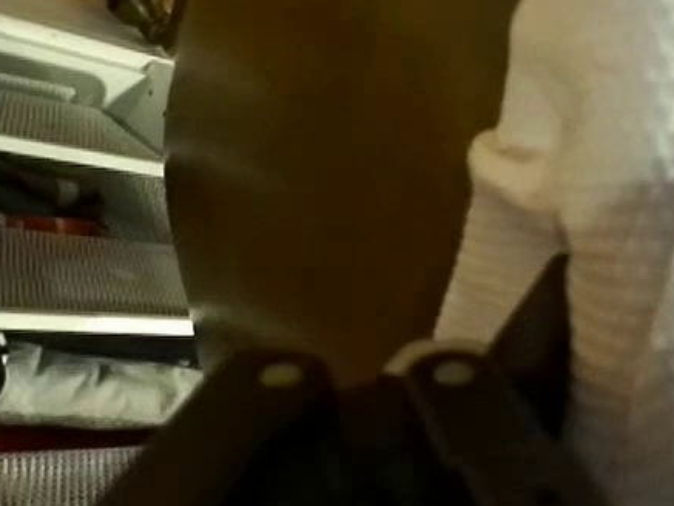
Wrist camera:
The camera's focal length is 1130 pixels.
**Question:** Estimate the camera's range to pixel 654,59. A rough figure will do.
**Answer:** 5 in

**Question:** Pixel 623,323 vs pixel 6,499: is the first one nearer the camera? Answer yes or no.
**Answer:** Yes

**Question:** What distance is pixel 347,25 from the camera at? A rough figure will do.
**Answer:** 16 in

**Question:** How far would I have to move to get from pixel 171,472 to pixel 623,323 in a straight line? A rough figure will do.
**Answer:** 2 in

